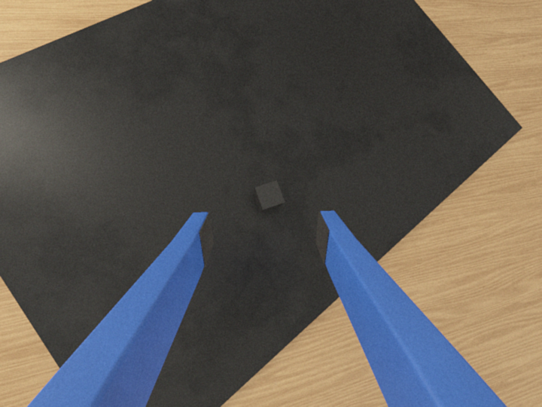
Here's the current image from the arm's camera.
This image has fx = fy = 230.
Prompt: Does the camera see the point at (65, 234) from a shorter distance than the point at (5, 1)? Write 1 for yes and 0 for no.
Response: 1

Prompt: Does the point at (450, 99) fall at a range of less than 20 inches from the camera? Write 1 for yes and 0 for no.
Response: 1

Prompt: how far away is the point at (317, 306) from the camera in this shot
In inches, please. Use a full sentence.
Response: Seen from the camera, the point at (317, 306) lies at a depth of 8.2 inches.

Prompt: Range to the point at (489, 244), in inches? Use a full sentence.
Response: Along the camera's viewing axis, the point at (489, 244) is 9.8 inches out.

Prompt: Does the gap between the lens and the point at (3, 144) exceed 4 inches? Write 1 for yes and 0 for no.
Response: 1

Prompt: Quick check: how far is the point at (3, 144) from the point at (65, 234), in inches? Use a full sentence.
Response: The point at (3, 144) and the point at (65, 234) sit about 3.8 inches from each other.

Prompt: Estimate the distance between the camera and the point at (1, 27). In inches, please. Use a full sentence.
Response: The range from the camera to the point at (1, 27) is 8.4 inches.

